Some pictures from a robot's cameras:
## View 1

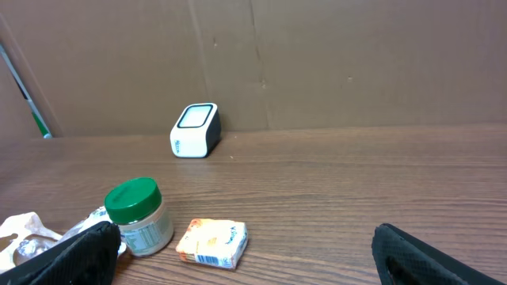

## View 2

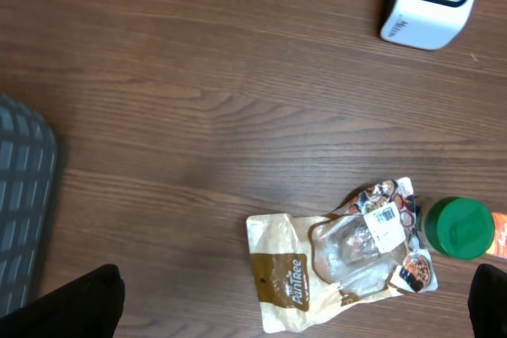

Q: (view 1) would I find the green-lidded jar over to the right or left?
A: left
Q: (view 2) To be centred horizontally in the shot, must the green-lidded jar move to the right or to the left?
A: left
